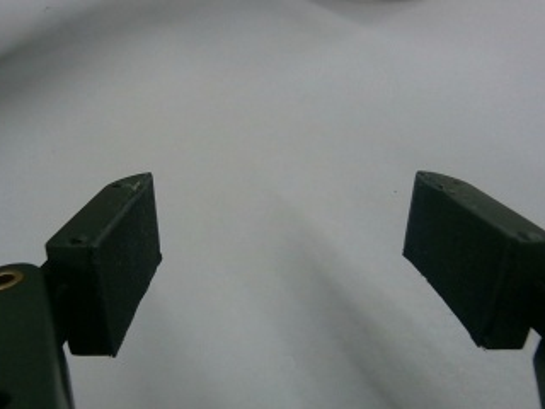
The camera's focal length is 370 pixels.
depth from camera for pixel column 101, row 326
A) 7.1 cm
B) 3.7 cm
A)
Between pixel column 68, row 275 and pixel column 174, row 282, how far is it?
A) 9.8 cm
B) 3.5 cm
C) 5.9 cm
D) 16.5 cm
A)
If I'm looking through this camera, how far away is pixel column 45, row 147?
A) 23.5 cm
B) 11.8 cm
A)
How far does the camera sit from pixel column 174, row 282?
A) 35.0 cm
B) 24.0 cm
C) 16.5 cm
C)
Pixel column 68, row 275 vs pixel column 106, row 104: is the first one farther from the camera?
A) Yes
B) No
B)
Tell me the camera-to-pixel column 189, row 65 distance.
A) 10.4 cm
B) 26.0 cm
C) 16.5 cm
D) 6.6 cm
B)
